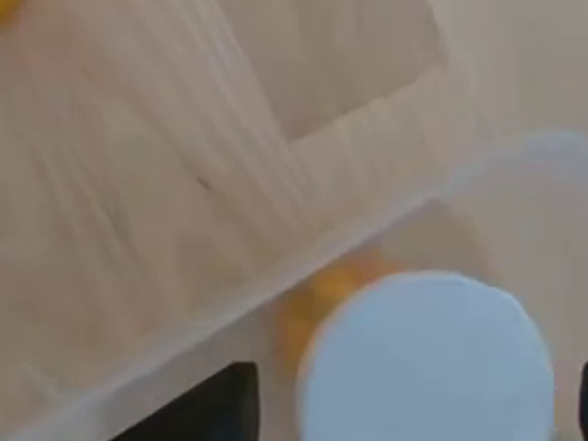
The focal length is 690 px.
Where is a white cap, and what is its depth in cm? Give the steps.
Position in the image: (426, 369)
Edge pixels: (300, 403), (552, 403)
Size in the image = 552 − 300 = 252 px
True size ≈ 4.5 cm
Depth = focal length × true size ÷ size in the image = 690 × 4.5 ÷ 252 = 12.3 cm
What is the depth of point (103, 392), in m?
0.170
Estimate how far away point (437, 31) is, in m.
0.178
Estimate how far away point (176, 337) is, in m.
0.172
